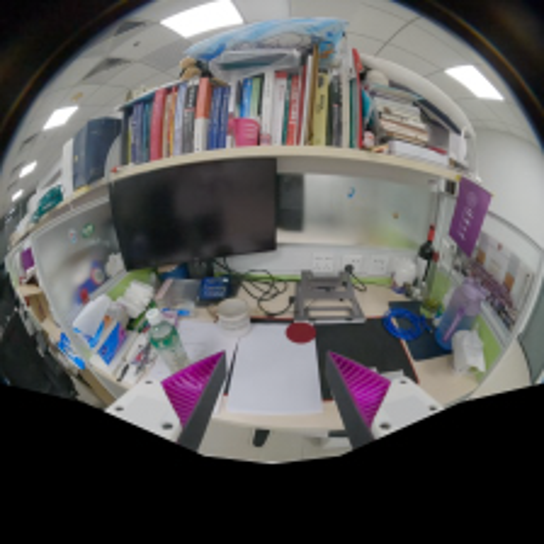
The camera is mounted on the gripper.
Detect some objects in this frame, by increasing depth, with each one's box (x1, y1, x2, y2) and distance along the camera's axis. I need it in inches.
1. clear plastic bottle: [146, 308, 189, 374], 13.7 in
2. book: [260, 70, 274, 146], 15.0 in
3. book: [313, 73, 328, 146], 15.7 in
4. book: [250, 75, 262, 119], 16.1 in
5. book: [194, 78, 214, 153], 16.1 in
6. book: [272, 70, 287, 146], 16.2 in
7. book: [240, 78, 253, 119], 16.4 in
8. white paper sheet: [226, 325, 323, 415], 18.3 in
9. book: [151, 87, 168, 160], 18.4 in
10. black desk mat: [389, 301, 449, 362], 18.9 in
11. book: [216, 87, 233, 148], 19.5 in
12. black desk mat: [316, 318, 418, 401], 21.1 in
13. blue cable coil: [381, 308, 432, 340], 22.1 in
14. dark red round disc: [287, 323, 316, 342], 23.4 in
15. black computer monitor: [109, 158, 277, 270], 24.5 in

